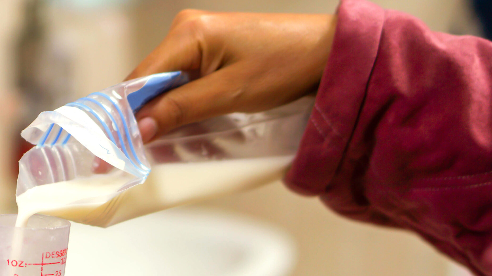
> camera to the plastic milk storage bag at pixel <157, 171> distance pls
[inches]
18.8
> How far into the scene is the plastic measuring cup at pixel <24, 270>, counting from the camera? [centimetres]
43.0
